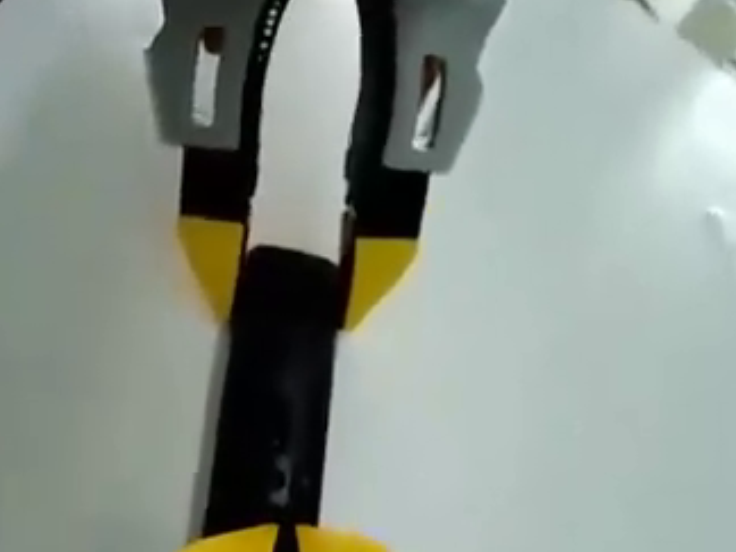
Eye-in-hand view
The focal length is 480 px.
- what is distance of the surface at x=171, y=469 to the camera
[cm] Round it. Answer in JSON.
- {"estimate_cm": 14}
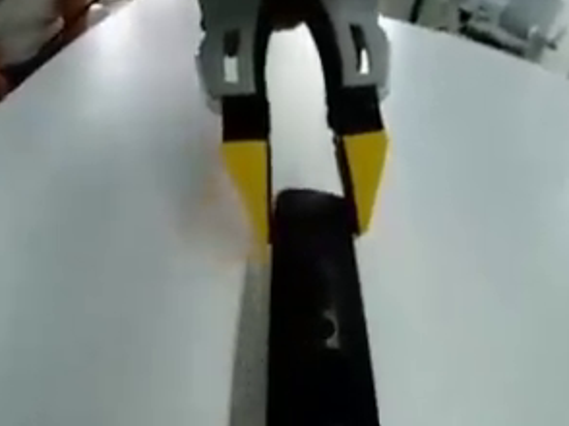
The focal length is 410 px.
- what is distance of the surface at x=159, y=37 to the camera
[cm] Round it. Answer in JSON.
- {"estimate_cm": 47}
